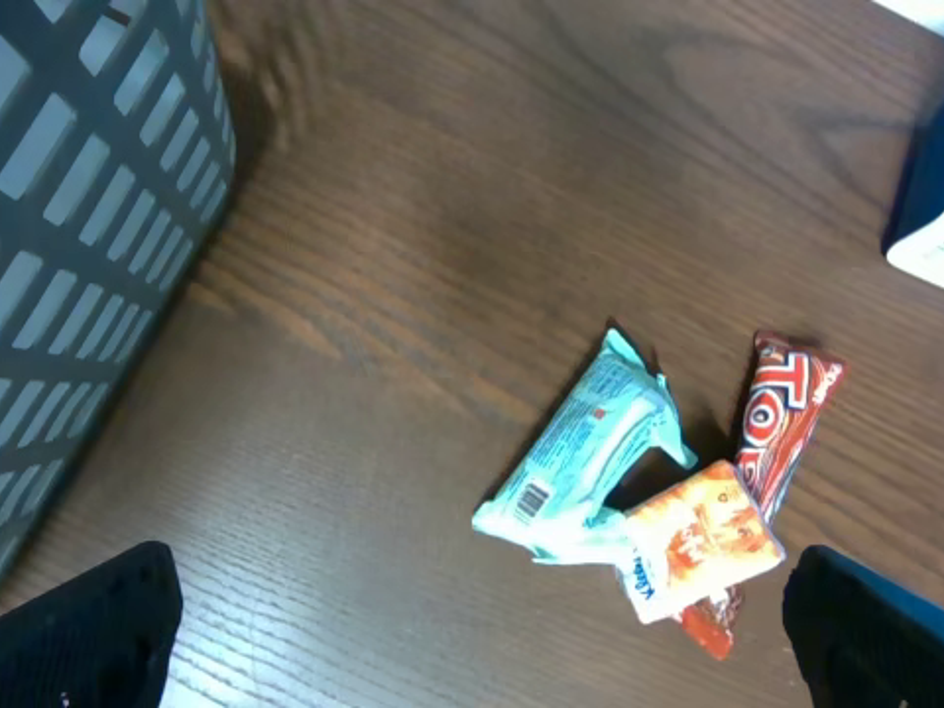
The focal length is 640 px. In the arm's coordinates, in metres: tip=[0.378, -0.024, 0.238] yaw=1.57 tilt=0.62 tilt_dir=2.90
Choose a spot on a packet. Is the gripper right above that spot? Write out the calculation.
Packet: at (616, 419)
Where the gripper would land: (397, 484)
Offset right in the image ≈ 0.104 m
Offset up in the image ≈ 0.034 m
Image right, in the arm's axes = (cos(yaw), sin(yaw)) = (cos(1.57), sin(1.57)) = (0.001, 1.000)
Image up, in the arm's axes = (-sin(yaw), cos(yaw)) = (-1.000, 0.001)
Move = offset right × image right + offset up × image up = 0.104 × (0.001, 1.000) + 0.034 × (-1.000, 0.001) = (-0.034, 0.104) m
Goal = tip + move = (0.378, -0.024) + (-0.034, 0.104) = (0.344, 0.080) m
Distance to move = √((-0.034)² + 0.104²) = 0.109 m
Lined up (within 0.02 m)? 0.109 ≥ 0.02, so no
